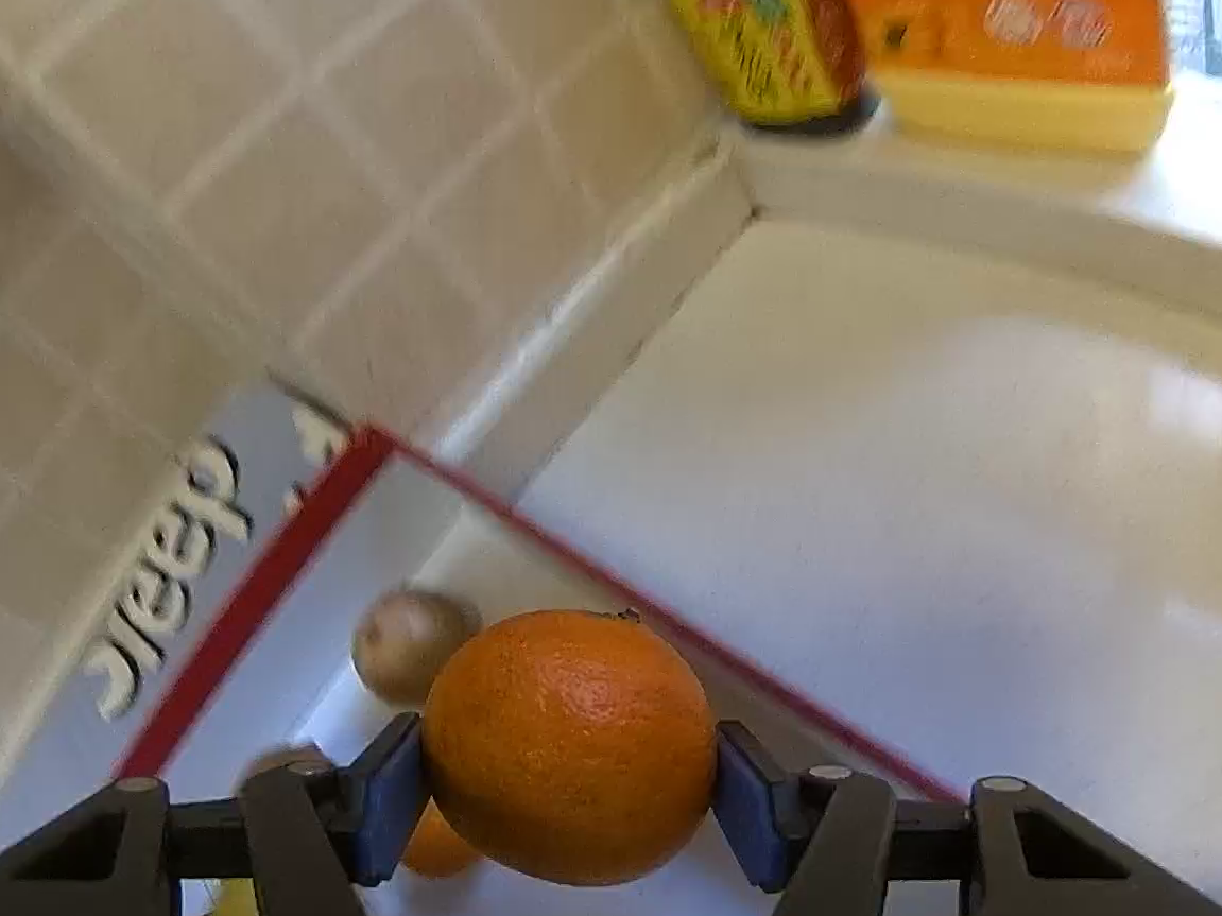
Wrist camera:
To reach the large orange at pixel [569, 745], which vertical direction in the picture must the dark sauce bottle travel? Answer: down
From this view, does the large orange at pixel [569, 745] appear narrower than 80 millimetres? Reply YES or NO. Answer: YES.
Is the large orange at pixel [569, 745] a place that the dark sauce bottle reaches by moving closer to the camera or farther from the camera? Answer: closer
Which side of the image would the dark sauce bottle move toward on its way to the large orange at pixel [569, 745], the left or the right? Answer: left
